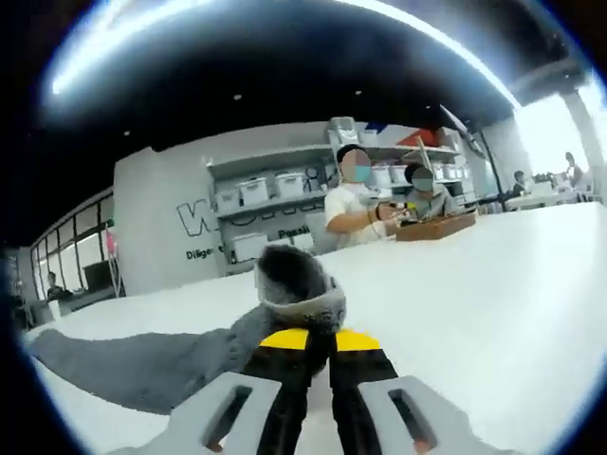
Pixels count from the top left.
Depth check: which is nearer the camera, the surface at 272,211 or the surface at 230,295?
surface at 230,295
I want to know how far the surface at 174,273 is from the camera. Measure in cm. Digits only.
217
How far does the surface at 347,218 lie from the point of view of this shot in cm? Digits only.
104
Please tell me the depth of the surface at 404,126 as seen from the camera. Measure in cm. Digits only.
344
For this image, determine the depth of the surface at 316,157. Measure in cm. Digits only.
252
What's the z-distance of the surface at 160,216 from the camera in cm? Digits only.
213
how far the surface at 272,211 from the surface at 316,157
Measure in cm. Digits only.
92
